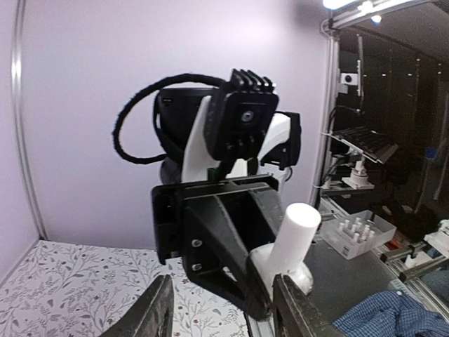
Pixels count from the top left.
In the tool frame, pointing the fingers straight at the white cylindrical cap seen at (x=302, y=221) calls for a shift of 3.2 centimetres to the right and 2.7 centimetres up.
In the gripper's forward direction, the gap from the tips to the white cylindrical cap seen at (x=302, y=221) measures 1.1 centimetres.
